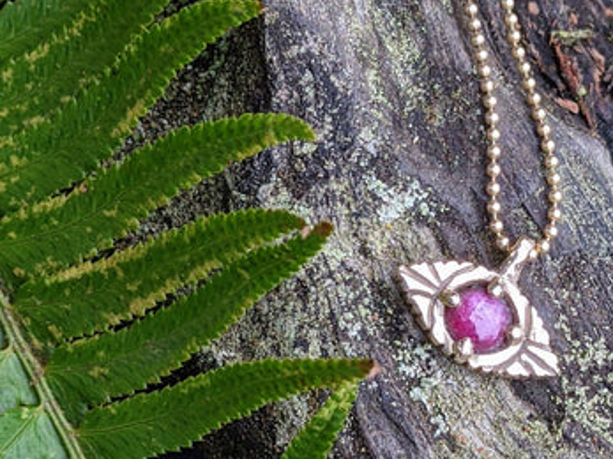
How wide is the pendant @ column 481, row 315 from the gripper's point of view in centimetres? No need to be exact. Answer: about 2 centimetres
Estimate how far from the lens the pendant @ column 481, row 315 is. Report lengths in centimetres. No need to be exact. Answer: about 23 centimetres
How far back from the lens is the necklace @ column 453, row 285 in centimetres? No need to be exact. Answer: about 23 centimetres
